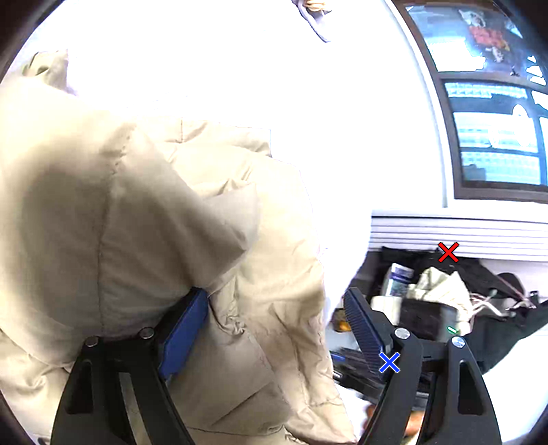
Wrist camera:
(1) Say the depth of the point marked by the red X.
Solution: around 76.4 centimeters
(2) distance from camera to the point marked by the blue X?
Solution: around 6.0 centimeters
